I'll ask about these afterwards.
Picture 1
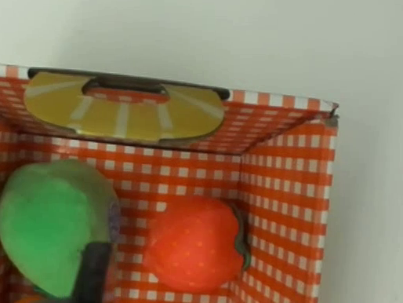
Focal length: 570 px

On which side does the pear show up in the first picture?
left

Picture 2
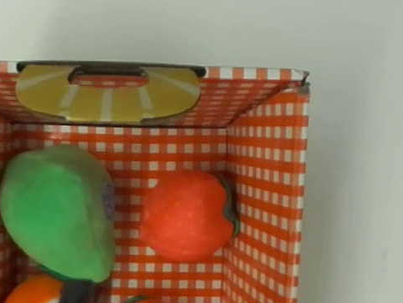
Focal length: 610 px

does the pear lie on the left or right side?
left

